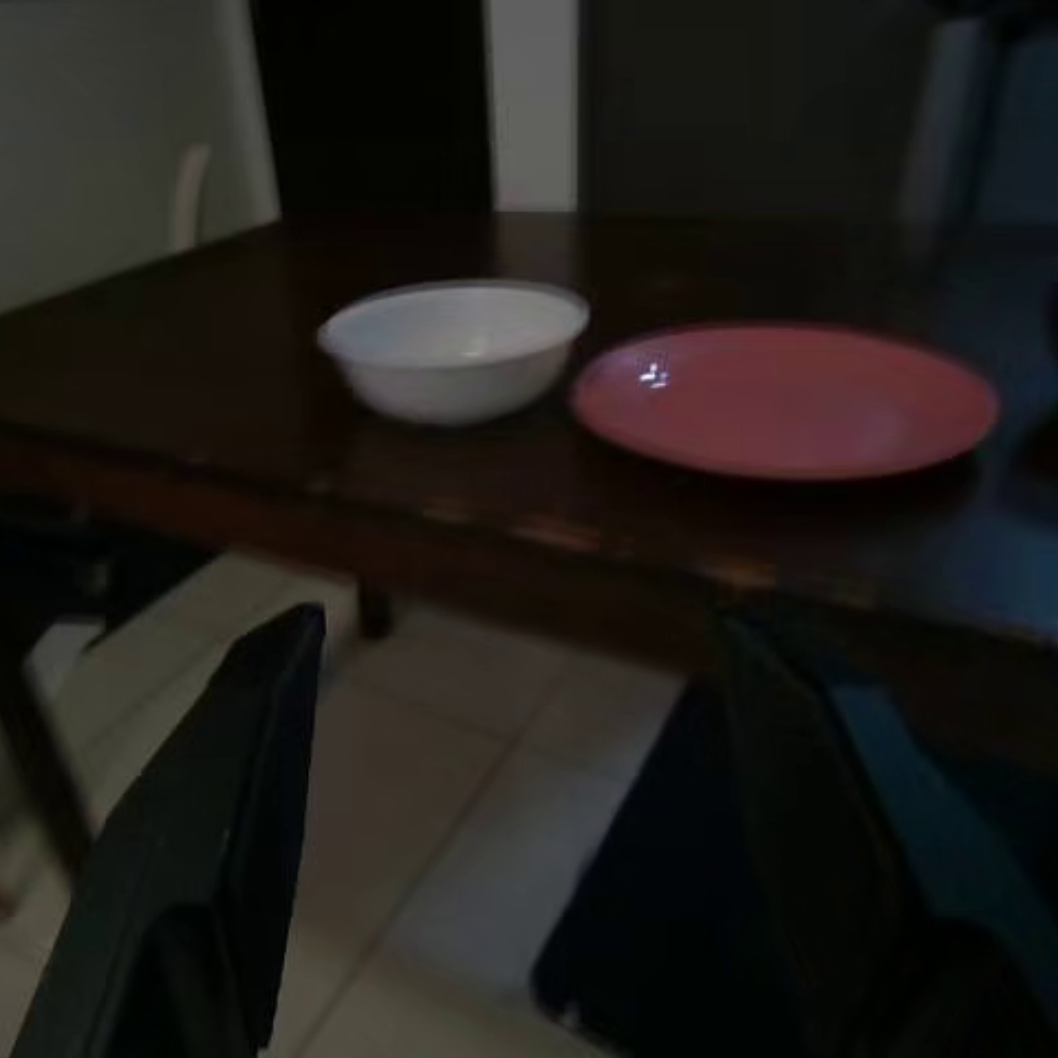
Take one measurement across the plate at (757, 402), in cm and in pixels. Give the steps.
True span: about 19.2 cm
Endpoints: (571, 402), (997, 402)
Span in the image = 997 - 571 = 426 px
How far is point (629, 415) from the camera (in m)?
0.450
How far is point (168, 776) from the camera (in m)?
0.078
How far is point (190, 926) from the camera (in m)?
0.064
